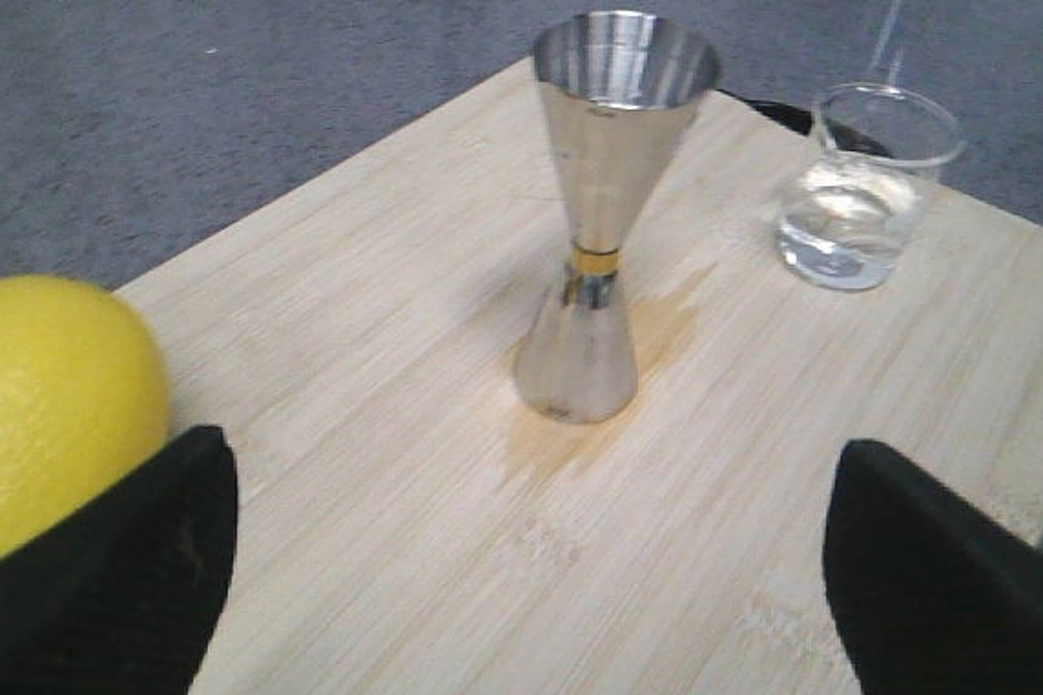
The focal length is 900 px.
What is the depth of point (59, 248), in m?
0.344
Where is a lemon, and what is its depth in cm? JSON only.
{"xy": [39, 407], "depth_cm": 19.6}
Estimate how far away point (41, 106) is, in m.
0.414
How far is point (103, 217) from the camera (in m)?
0.359
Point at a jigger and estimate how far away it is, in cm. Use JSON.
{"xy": [598, 214], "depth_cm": 23.5}
